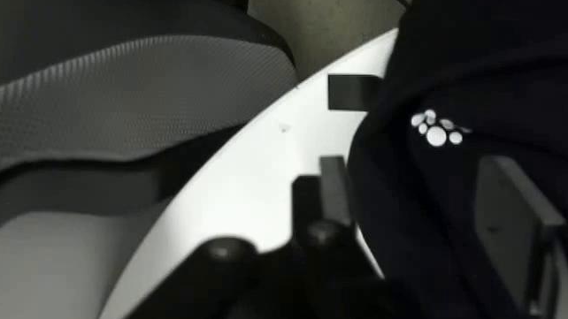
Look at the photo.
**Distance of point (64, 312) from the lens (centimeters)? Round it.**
44

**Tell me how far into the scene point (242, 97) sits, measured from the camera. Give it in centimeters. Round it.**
57

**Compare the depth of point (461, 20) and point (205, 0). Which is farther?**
point (205, 0)

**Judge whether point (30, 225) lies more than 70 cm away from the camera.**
No.

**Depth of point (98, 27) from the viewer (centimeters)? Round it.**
81

